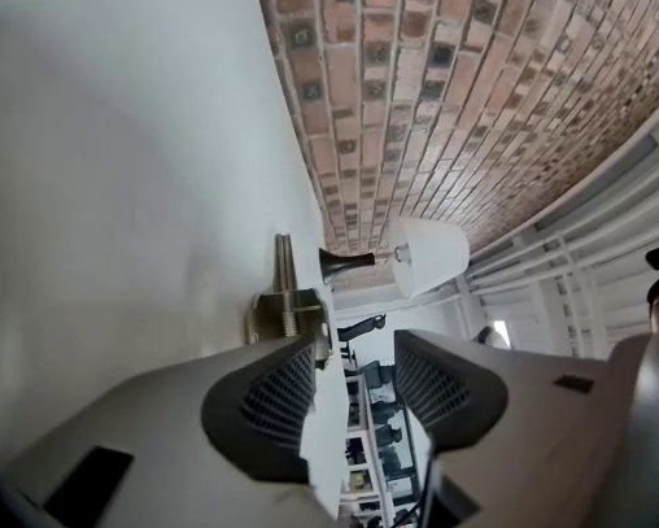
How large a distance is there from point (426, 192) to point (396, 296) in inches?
106.22

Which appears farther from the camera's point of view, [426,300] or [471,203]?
[426,300]

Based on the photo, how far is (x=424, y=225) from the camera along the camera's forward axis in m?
0.400

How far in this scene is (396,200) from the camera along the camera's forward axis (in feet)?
2.153

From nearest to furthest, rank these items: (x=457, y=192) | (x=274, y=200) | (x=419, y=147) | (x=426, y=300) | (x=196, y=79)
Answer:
(x=196, y=79), (x=274, y=200), (x=419, y=147), (x=457, y=192), (x=426, y=300)

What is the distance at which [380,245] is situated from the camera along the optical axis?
1.160 m

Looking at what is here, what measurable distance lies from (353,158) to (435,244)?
28.4cm

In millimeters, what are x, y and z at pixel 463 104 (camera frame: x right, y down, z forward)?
(284, -332, 275)

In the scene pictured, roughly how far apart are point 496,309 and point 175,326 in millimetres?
3419

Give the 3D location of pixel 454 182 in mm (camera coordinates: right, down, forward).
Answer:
(439, -277, 567)

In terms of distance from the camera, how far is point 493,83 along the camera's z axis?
212 mm

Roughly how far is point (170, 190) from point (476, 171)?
0.766m

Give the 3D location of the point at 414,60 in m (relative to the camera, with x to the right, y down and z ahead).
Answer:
(0.136, -0.332, 0.200)

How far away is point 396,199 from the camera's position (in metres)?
0.646

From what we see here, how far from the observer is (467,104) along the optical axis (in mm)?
273

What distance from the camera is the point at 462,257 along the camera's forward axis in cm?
40.5

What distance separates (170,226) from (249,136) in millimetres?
127

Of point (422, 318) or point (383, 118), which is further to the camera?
point (422, 318)

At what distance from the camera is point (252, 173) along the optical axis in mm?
161

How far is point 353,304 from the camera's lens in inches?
123.10

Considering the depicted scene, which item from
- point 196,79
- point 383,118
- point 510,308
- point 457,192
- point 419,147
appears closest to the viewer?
point 196,79

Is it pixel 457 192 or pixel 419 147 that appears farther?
pixel 457 192

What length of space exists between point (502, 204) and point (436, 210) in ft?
1.442
